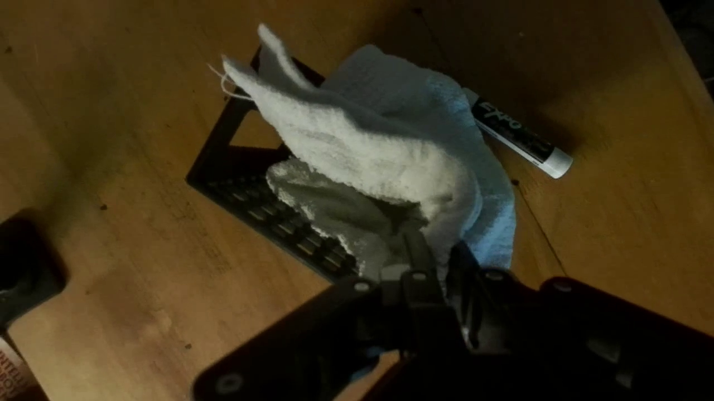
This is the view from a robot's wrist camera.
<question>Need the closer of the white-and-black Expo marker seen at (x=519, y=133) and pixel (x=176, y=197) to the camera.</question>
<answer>The white-and-black Expo marker seen at (x=519, y=133)</answer>
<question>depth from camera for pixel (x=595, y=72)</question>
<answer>29.5 cm</answer>
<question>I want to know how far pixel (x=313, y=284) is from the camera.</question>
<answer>33.7 cm</answer>
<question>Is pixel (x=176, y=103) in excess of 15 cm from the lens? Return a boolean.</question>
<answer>True</answer>
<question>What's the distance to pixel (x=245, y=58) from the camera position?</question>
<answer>32.4 cm</answer>
